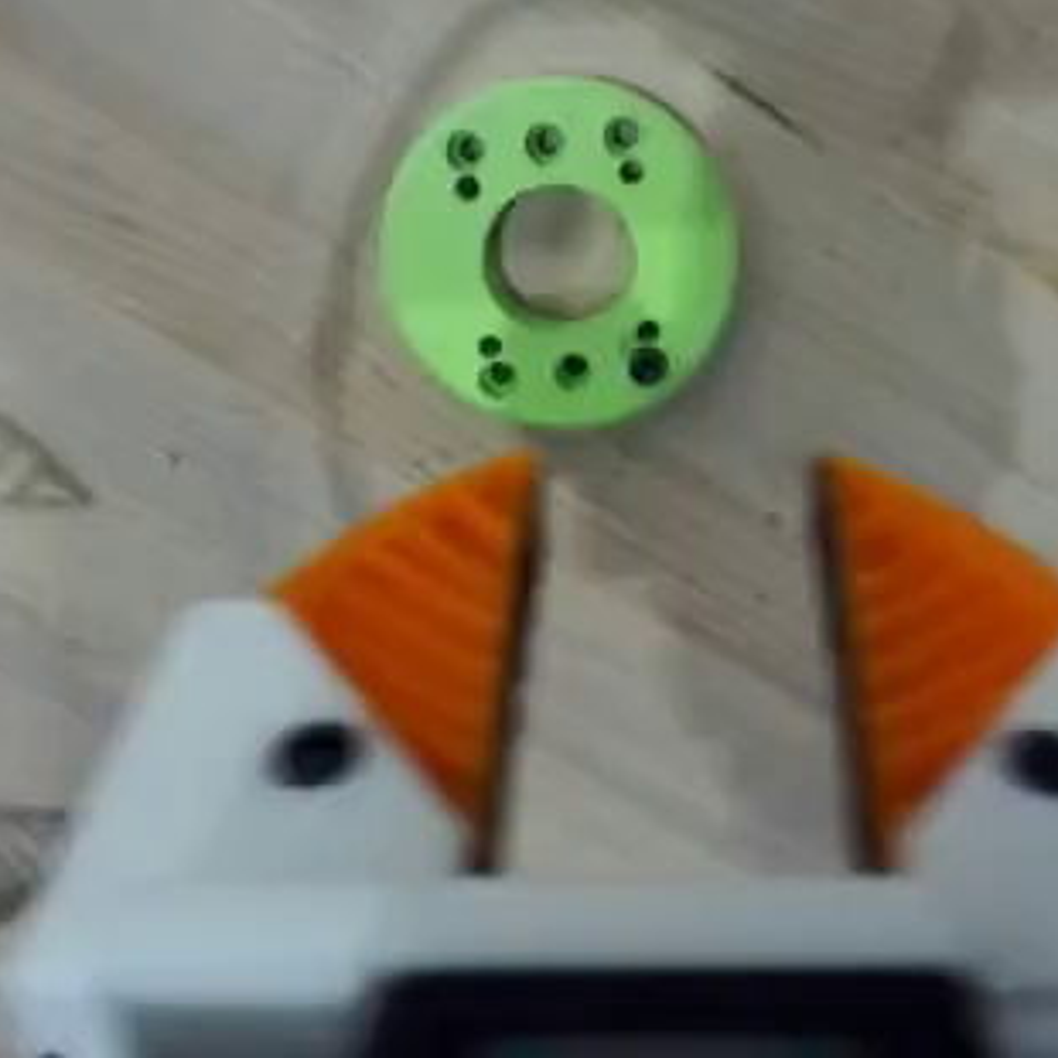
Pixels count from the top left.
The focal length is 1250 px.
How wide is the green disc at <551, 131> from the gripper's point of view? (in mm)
Looks like 86 mm.
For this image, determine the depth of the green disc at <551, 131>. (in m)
The depth is 0.305 m.
